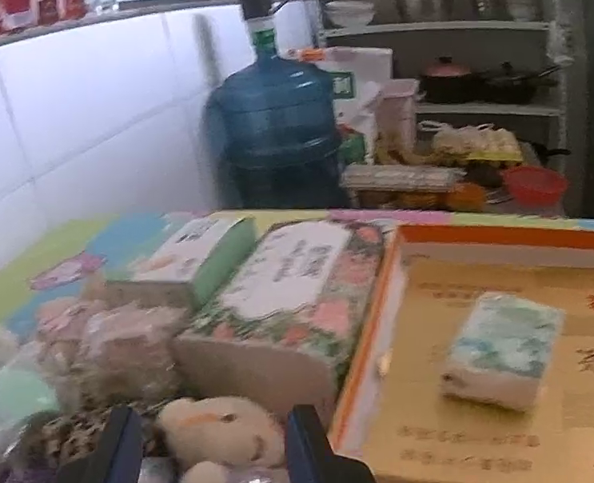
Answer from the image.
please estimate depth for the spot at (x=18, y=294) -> 17.0 inches
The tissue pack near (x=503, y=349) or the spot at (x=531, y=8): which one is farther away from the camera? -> The spot at (x=531, y=8)
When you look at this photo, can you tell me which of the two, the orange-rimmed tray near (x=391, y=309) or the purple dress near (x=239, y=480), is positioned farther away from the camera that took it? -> The orange-rimmed tray
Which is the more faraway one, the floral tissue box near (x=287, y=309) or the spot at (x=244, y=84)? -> The spot at (x=244, y=84)
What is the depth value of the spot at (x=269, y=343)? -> 8.8 inches
